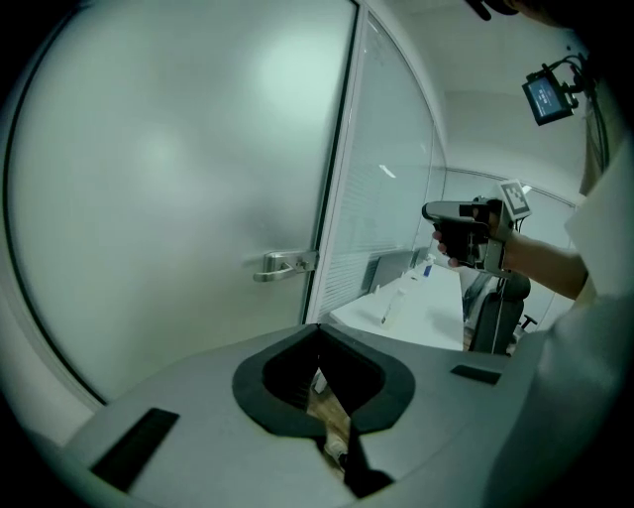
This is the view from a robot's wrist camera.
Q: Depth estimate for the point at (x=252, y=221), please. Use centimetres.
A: 33.5 cm
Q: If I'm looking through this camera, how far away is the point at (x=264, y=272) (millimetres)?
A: 398 mm
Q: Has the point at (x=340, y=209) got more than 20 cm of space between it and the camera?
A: yes
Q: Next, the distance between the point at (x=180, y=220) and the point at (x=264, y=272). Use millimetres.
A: 239 mm
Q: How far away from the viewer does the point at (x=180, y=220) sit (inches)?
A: 9.0 in
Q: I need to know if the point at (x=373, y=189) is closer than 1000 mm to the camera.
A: yes
